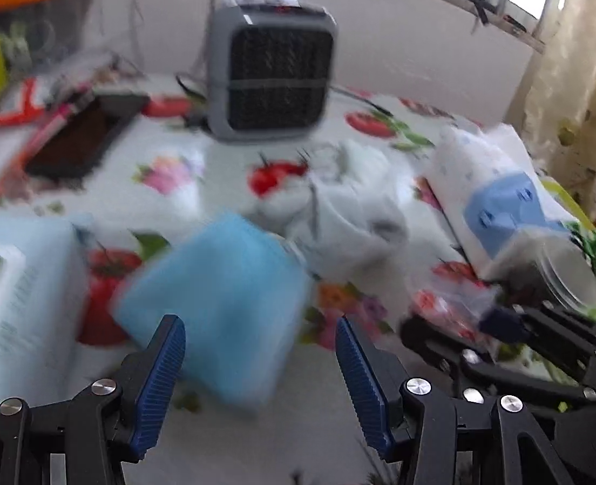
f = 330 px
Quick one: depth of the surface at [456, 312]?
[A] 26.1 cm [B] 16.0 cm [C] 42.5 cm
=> [B] 16.0 cm
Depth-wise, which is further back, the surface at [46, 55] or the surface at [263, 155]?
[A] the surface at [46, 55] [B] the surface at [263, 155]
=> [A] the surface at [46, 55]
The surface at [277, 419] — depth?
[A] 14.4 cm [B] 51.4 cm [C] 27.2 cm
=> [A] 14.4 cm
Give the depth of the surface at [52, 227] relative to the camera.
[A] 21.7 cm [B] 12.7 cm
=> [B] 12.7 cm
